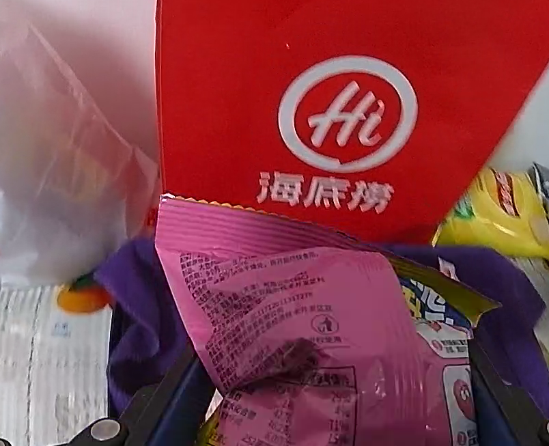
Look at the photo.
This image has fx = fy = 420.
the surface at (65, 336) further than 15 centimeters from cam
(yes/no) Yes.
Of the two, the surface at (453, 386) and the surface at (395, 135), which one is farther back? The surface at (395, 135).
With the surface at (447, 441) as zero, what's the depth of the surface at (526, 339), in cm? 22.5 centimeters.
For this image, determine the depth of the surface at (425, 191). I need it in cm. 29.6 centimeters.
